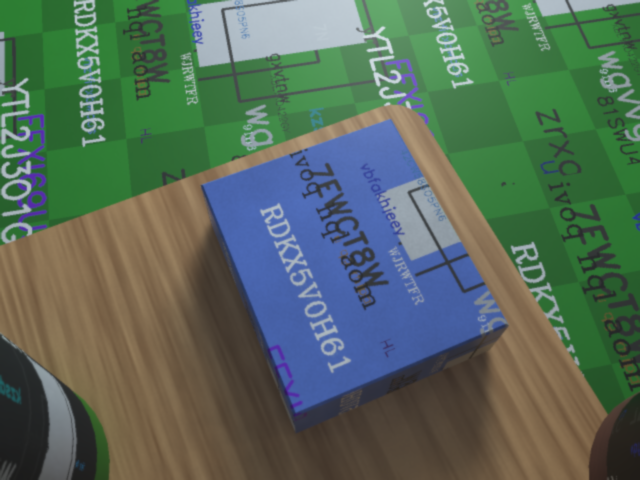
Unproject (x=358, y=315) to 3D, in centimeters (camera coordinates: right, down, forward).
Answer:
(1.2, 2.4, 21.5)

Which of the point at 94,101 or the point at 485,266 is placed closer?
the point at 485,266

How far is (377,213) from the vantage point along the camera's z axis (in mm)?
231

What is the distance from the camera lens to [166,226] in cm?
25.8

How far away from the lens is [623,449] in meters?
0.198

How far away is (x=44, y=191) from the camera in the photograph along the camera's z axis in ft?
0.867

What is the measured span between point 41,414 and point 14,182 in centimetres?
13.0

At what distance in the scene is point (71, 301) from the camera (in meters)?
0.244

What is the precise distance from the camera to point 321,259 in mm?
223

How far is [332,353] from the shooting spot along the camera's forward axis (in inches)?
8.24

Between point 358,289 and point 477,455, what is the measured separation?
0.067 metres

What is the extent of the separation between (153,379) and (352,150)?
104mm

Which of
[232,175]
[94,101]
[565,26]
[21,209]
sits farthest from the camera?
[565,26]

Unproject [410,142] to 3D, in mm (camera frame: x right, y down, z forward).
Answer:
(36, -39, 276)

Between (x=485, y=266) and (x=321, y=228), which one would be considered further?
(x=485, y=266)

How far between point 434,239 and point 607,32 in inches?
5.87

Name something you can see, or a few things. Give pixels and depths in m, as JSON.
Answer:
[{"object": "box", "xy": [349, 272], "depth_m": 0.221}]

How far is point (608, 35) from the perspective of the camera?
0.303m
